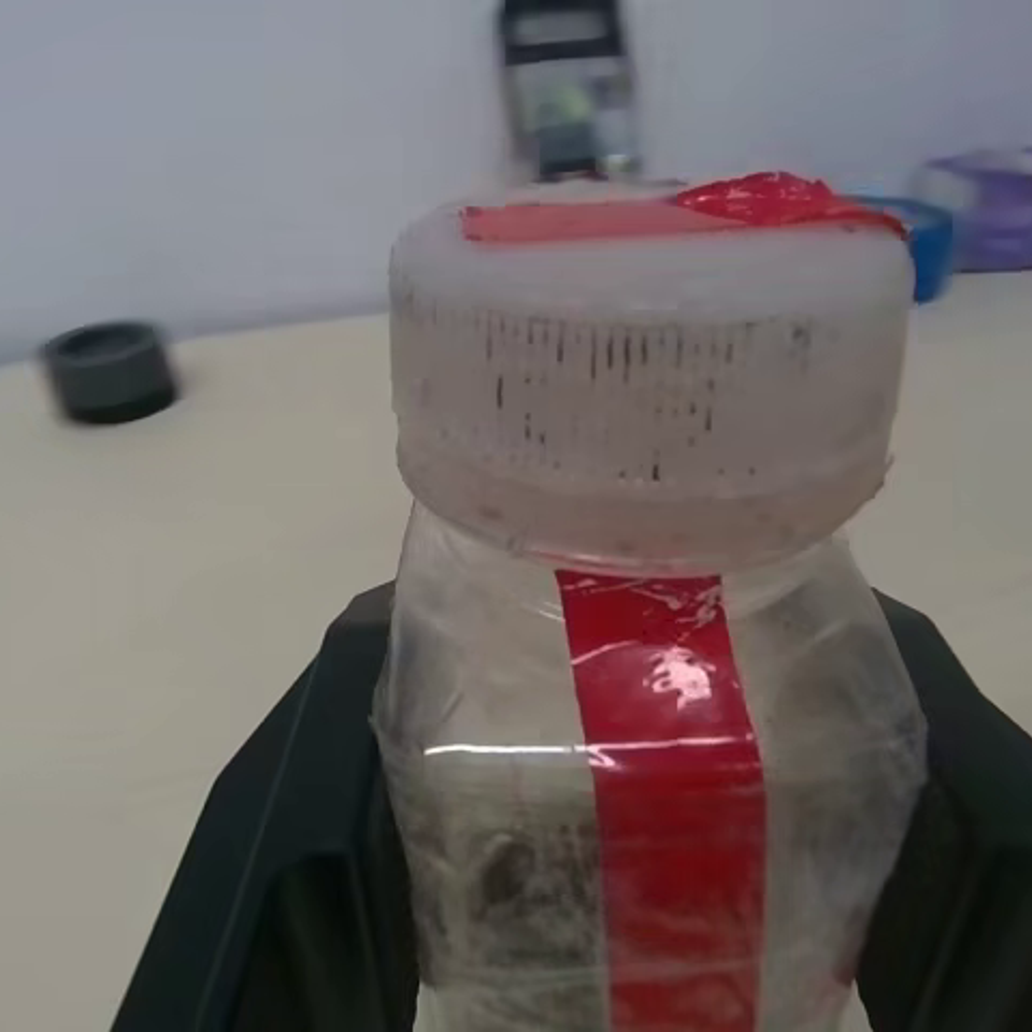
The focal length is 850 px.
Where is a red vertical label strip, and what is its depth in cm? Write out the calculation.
Pixel: (661, 699)
Opposite edges: (597, 809), (763, 788)
Size in the image = √((763 − 597)² + (809 − 788)²) = 167 px
Actual size ≈ 1.1 cm
Distance from the camera = focal length × actual size / size in the image = 850 × 1.1 / 167 = 5.6 cm
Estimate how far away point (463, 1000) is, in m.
0.067
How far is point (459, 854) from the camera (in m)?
0.062
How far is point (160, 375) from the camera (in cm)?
44.6
